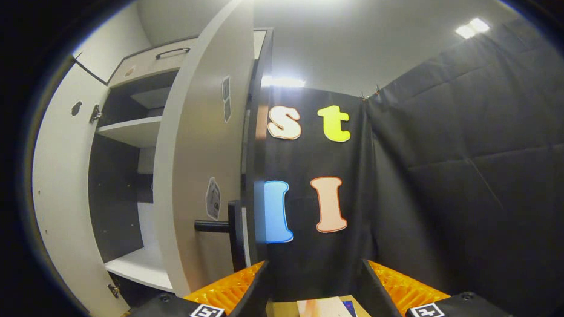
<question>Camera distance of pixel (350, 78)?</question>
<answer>1264 millimeters</answer>
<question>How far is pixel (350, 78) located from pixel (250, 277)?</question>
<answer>1477 millimeters</answer>
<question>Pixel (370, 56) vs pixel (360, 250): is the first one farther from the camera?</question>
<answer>yes</answer>
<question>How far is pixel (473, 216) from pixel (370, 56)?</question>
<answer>1542 millimeters</answer>
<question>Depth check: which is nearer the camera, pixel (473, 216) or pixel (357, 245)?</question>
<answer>pixel (473, 216)</answer>
